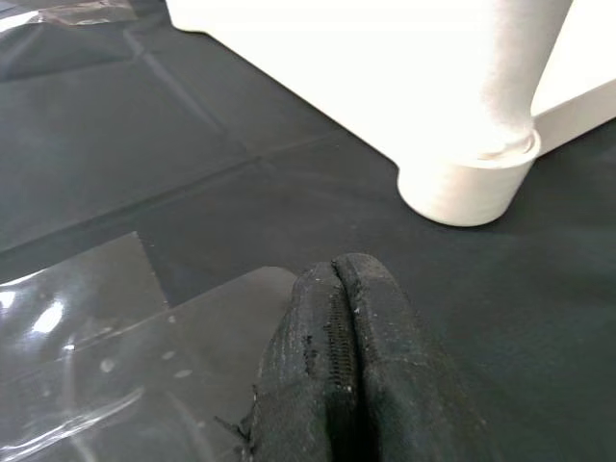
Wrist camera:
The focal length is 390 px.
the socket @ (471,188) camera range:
6.3 inches
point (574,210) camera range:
7.4 inches
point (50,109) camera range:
10.6 inches
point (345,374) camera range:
2.4 inches
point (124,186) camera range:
8.1 inches
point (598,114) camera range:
8.7 inches
